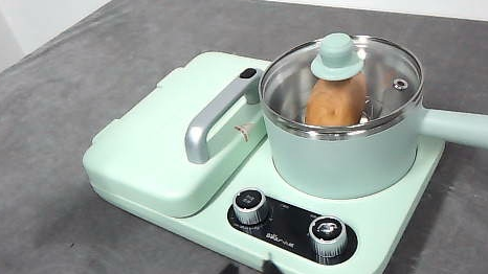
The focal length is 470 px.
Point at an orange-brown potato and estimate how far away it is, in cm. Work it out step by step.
Pixel: (336, 104)
Edge pixels: (309, 99), (364, 99)
Apparent size = 364 − 309 = 55 px
Physical size ≈ 5.5 cm
Depth = focal length × physical size ÷ apparent size = 470 × 5.5 ÷ 55 = 47.0 cm
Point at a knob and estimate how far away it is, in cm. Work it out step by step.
Pixel: (250, 203)
Edge pixels: (247, 189), (254, 224)
Apparent size = √((254 − 247)² + (224 − 189)²) = 36 px
Physical size ≈ 3.5 cm
Depth = focal length × physical size ÷ apparent size = 470 × 3.5 ÷ 36 = 45.7 cm
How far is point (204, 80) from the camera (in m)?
0.606
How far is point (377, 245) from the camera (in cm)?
42.1
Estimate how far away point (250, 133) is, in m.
0.529
